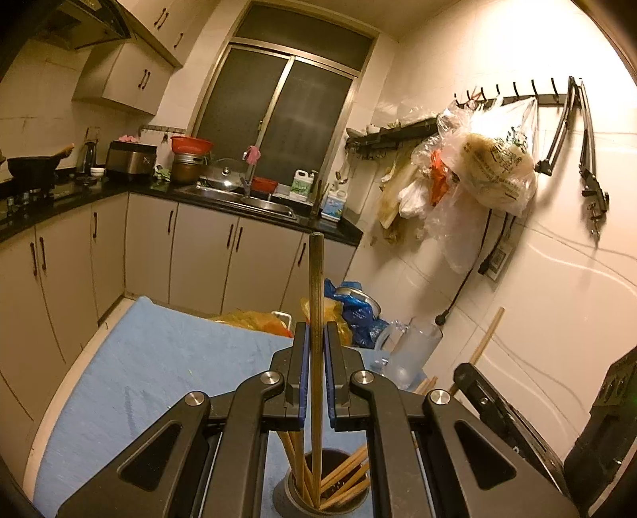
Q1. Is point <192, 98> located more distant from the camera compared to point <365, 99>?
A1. Nope

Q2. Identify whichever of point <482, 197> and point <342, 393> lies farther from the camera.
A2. point <482, 197>

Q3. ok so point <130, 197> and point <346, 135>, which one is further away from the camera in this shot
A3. point <346, 135>

